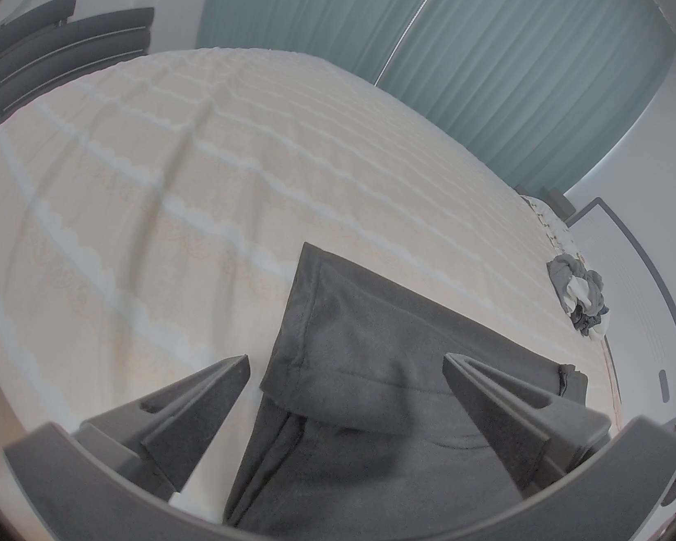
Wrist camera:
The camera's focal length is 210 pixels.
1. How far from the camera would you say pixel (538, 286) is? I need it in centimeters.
About 36.4 cm.
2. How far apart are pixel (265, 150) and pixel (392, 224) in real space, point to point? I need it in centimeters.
About 15.8 cm.
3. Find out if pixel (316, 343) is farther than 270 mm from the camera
No.
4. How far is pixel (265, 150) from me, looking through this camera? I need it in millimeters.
About 198 mm.
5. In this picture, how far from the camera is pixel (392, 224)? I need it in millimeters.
About 227 mm.
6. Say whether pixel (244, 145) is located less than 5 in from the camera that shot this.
No.
